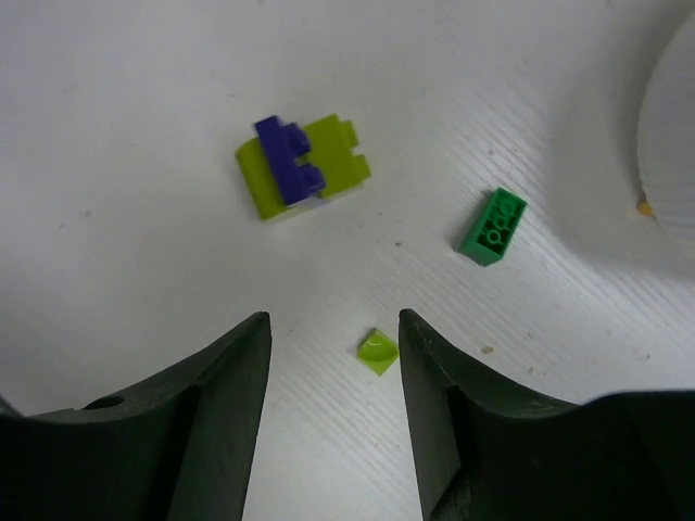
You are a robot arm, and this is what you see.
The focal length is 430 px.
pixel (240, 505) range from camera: 10.5 centimeters
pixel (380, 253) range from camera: 21.5 centimeters
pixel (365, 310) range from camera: 21.9 centimeters
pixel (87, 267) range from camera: 22.6 centimeters
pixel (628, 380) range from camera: 21.6 centimeters
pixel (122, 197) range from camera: 22.0 centimeters
